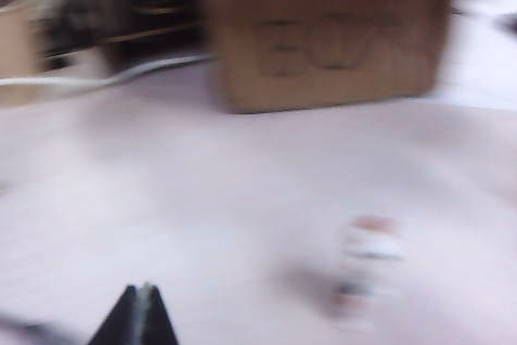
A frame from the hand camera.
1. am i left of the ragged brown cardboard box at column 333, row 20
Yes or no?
Yes
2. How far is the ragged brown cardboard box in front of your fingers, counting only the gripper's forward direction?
Roughly 288 mm.
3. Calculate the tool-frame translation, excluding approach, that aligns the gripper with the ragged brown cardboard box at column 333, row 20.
Right by 111 mm; down by 43 mm.
